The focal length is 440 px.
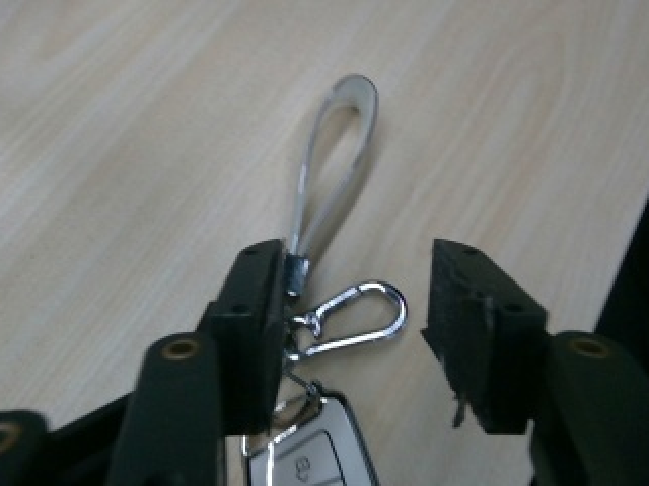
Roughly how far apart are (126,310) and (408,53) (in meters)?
0.153

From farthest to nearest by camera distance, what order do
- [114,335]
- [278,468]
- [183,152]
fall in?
1. [183,152]
2. [114,335]
3. [278,468]

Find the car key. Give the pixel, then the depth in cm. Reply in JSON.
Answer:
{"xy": [315, 456], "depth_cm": 12.6}

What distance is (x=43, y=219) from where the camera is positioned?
0.160 metres

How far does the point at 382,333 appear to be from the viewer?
14.9cm

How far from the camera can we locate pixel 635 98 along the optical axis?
0.186m

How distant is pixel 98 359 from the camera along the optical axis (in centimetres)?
14.5

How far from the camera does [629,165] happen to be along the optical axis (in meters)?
0.175

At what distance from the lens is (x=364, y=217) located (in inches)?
6.46

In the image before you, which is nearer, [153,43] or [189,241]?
[189,241]

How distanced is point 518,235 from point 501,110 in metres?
0.055

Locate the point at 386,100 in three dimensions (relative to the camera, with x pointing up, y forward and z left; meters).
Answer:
(0.059, 0.182, -0.025)

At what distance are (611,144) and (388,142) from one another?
0.091 metres

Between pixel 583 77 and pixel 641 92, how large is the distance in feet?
0.083

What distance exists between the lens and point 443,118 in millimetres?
179

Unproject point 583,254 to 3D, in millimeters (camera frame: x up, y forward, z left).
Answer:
(-4, 163, -96)

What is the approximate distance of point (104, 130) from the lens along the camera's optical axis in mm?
173

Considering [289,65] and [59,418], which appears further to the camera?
[289,65]
